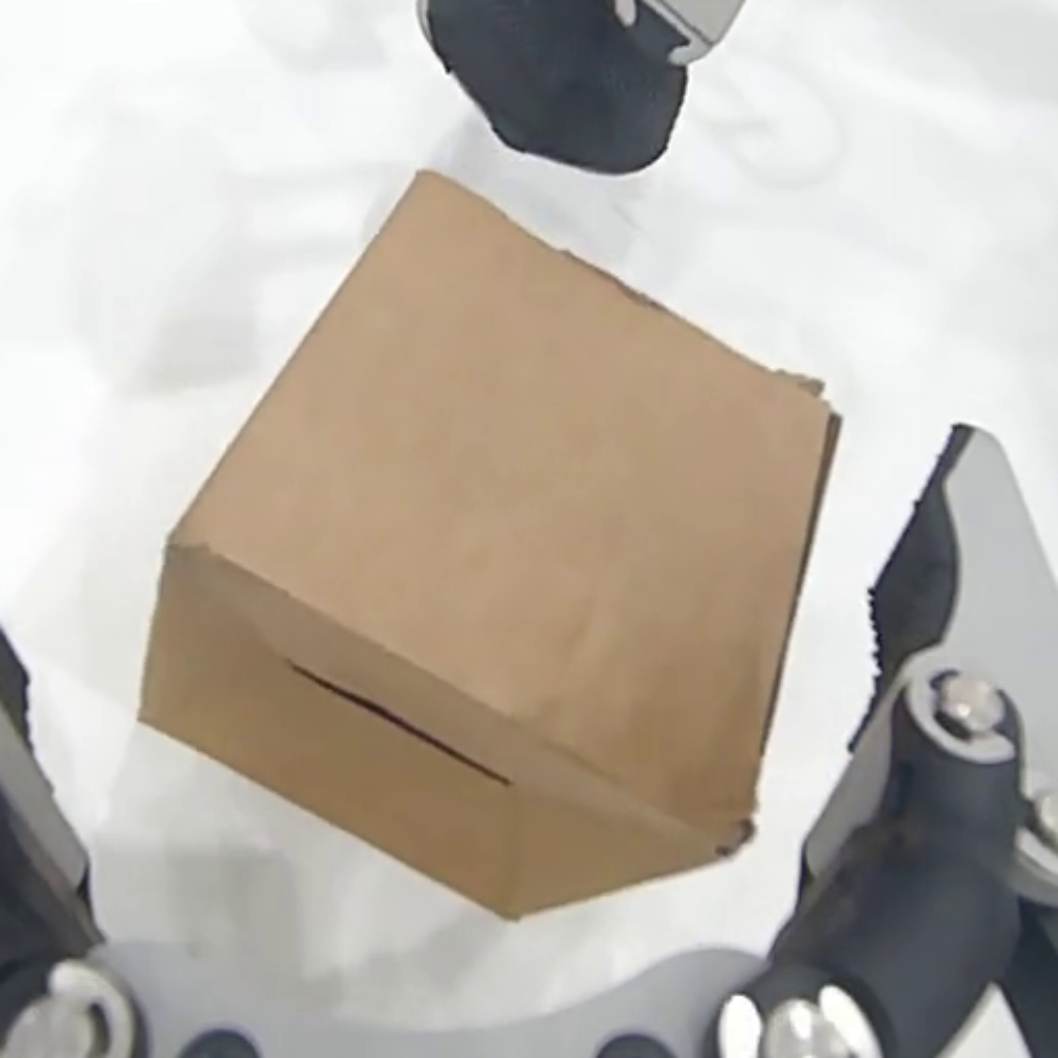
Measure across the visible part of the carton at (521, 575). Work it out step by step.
Real size ~ 8.0 cm
Endpoints: (245, 422), (774, 715)
Size in the image = sqrt((774 - 245)**2 + (715 - 422)**2) = 605 px
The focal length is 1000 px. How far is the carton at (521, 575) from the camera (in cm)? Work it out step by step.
Distance = focal length * real size / size in the image = 1000 * 8.0 / 605 = 13.2 cm
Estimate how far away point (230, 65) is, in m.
0.283
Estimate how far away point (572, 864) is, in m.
0.147
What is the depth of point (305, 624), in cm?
12.2
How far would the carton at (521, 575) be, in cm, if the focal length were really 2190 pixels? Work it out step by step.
Distance = focal length * real size / size in the image = 2190 * 8.0 / 605 = 29.0 cm
